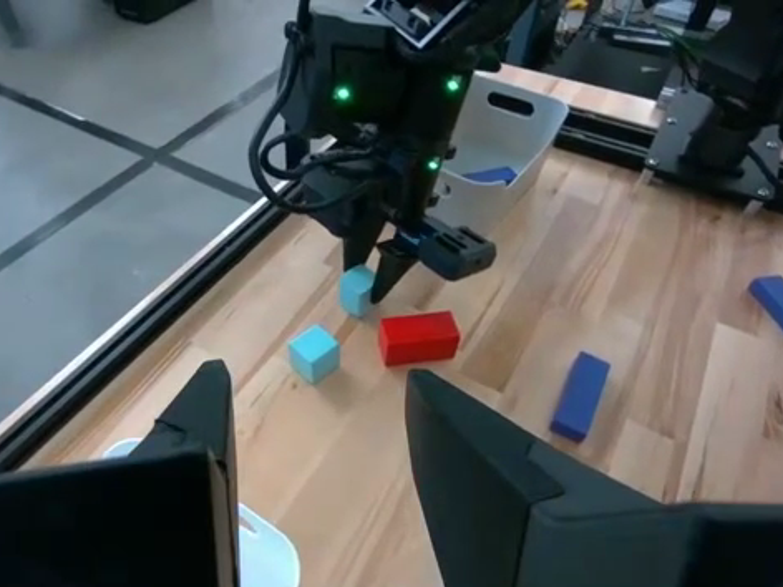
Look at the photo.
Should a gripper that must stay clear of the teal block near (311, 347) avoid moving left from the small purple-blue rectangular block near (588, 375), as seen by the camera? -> Yes.
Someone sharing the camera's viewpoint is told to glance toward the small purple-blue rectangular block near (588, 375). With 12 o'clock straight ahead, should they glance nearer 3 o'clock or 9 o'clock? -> 3 o'clock.
